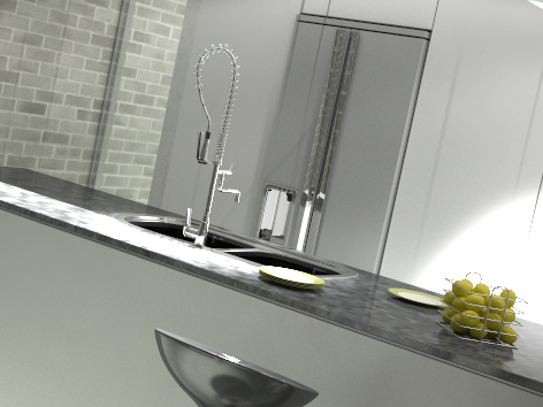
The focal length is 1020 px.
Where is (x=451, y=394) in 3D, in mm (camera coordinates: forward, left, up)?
(2833, -484, -517)

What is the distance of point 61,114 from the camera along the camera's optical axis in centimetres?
668

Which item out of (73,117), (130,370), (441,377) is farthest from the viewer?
(73,117)

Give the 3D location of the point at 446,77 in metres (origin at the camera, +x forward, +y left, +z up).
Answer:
(4.91, -0.83, 0.60)

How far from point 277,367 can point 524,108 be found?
214 cm

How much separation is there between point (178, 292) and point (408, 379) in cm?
84

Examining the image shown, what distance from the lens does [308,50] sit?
5285 millimetres

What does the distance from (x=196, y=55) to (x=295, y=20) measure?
26.2 inches

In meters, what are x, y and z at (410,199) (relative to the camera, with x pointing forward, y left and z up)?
(5.00, -0.66, 0.02)

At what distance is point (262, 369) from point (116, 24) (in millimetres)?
4512

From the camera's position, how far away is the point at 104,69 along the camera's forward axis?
6915 millimetres

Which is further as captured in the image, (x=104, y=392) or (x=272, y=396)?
(x=104, y=392)

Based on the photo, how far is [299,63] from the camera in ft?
17.4

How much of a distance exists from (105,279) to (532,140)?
2161 mm

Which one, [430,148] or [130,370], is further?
[430,148]

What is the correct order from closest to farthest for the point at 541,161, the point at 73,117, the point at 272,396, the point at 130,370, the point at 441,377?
the point at 272,396
the point at 441,377
the point at 130,370
the point at 541,161
the point at 73,117

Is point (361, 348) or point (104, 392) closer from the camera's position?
point (361, 348)

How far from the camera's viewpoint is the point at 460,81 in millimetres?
4875

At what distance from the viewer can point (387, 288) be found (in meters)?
3.69

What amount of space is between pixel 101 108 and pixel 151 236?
11.3 feet

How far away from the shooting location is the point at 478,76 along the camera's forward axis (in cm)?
483

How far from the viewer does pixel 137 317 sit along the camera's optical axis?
3.44m

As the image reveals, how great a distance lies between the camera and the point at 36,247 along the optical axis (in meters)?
3.72
